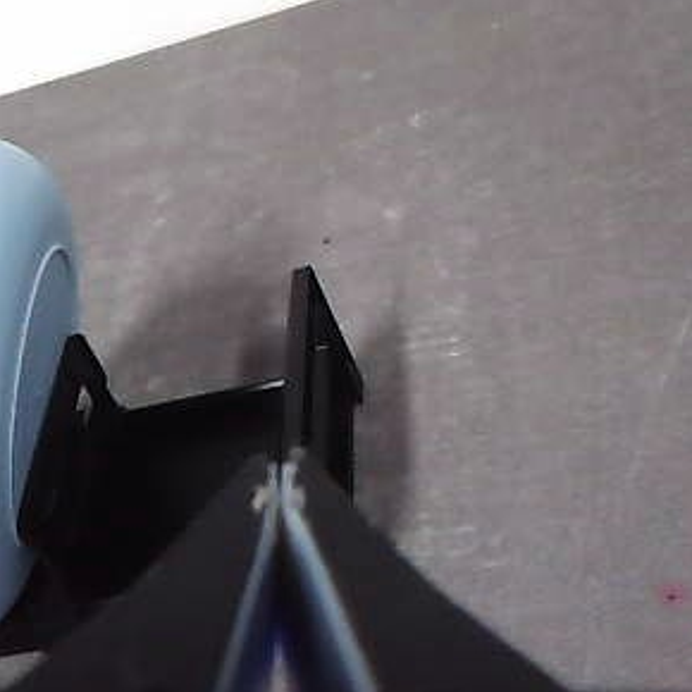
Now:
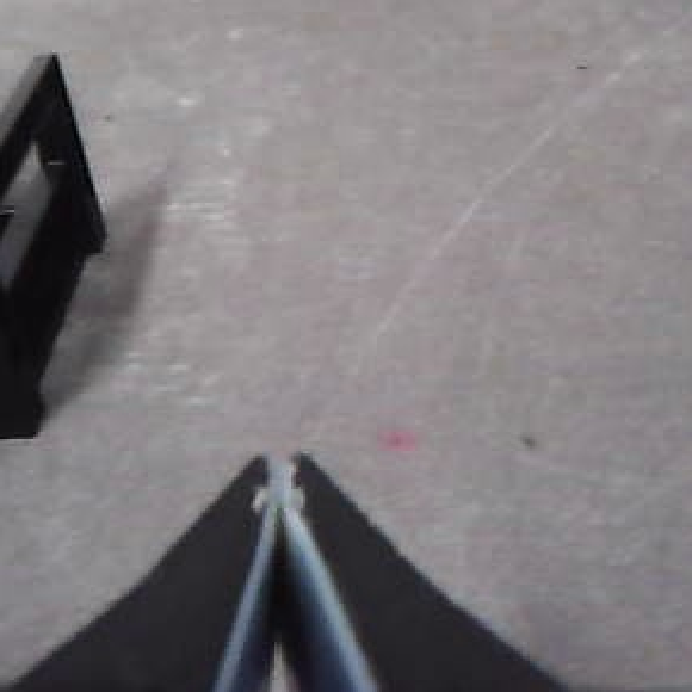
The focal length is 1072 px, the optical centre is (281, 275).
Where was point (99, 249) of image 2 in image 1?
[361, 401]
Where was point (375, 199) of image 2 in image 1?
[594, 320]
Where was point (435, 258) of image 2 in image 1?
[664, 387]
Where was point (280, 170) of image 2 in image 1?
[499, 292]
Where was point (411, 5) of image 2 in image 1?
[576, 64]
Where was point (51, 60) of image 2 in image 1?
[306, 272]
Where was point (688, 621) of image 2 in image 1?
out of view
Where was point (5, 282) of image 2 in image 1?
hidden
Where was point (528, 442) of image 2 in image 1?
out of view
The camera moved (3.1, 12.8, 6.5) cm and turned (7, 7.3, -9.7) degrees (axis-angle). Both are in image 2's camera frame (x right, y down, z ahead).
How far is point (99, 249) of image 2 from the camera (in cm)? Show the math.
Same point in image 1: (361, 401)
Lens distortion: small
With the camera's turn undone = (361, 401) rotated by (-7, -7.3, 9.7) degrees = (191, 536)
Parallax in y = 536 − 249 = 287 px
Pixels from centre = 536 − 275 = 261 px
Depth = (focal length × move down − pixels from centre × move ahead) ÷ parallax = (1072 × 12.8 − 261 × 6.5) ÷ 287 = (13721.6 − 1696.5) ÷ 287 = 12025.1 ÷ 287 = 41.9 cm
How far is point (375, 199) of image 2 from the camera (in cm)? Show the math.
Same point in image 1: (594, 320)
Lens distortion: small
With the camera's turn undone = (594, 320) rotated by (-7, -7.3, 9.7) degrees = (432, 489)
Parallax in y = 489 − 199 = 290 px
Pixels from centre = 489 − 275 = 214 px
Depth = (focal length × move down − pixels from centre × move ahead) ÷ parallax = (1072 × 12.8 − 214 × 6.5) ÷ 290 = (13721.6 − 1391) ÷ 290 = 12330.6 ÷ 290 = 42.5 cm
